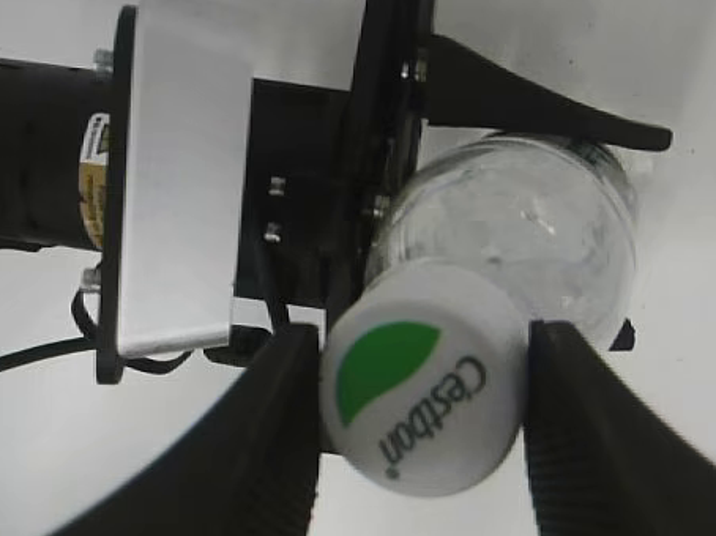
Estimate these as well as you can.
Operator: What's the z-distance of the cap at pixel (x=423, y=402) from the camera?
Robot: Approximately 112 mm.
